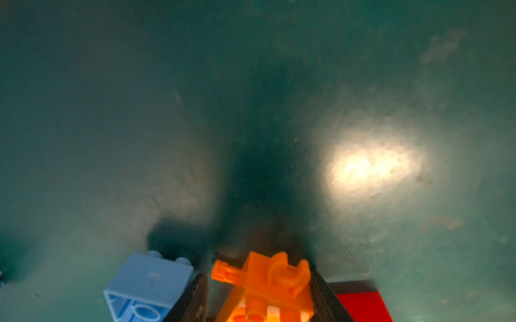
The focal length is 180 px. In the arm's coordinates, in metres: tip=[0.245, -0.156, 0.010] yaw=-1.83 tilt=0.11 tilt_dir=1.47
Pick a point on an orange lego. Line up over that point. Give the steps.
Orange lego: at (268, 281)
Going straight down, the gripper lands at: (252, 272)
Gap right in the picture ≈ 0.008 m
Gap up in the picture ≈ 0.017 m, ignoring height (the point only appears below the landing spot because of the viewpoint)
Picture right, in the arm's axes = (cos(yaw), sin(yaw)) = (cos(-1.83), sin(-1.83)) = (-0.256, -0.967)
Picture up, in the arm's axes = (-sin(yaw), cos(yaw)) = (0.967, -0.256)
Move = gap right × picture right + gap up × picture up = 0.008 × (-0.256, -0.967) + 0.017 × (0.967, -0.256) = (0.014, -0.012) m
Target = tip + move = (0.245, -0.156) + (0.014, -0.012) = (0.259, -0.168) m
Length of the move = √(0.014² + (-0.012)²) = 0.018 m
Lined up to begin with (within 0.02 m)? 0.018 < 0.02, so yes
